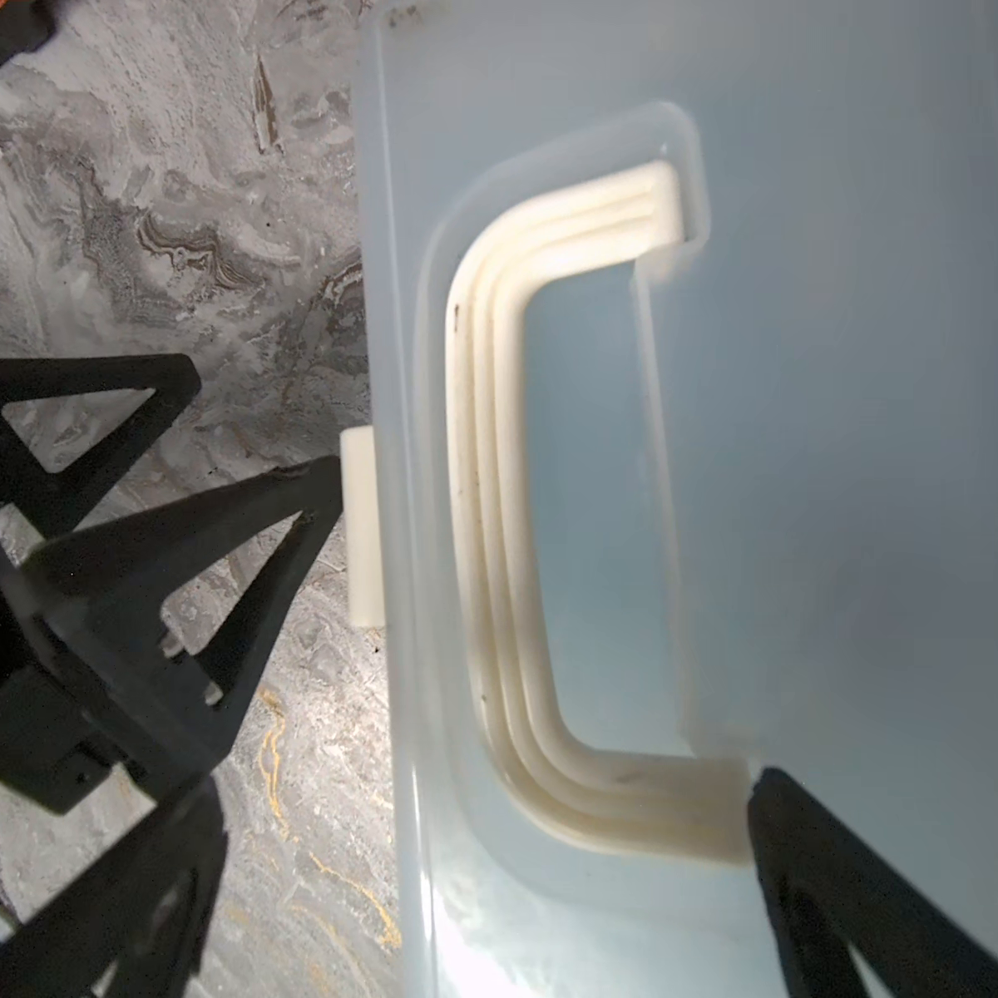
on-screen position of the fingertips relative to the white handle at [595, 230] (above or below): Below
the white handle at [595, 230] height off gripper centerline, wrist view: 8 cm up
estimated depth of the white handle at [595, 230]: 11 cm
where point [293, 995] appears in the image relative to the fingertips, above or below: Below
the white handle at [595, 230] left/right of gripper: Right
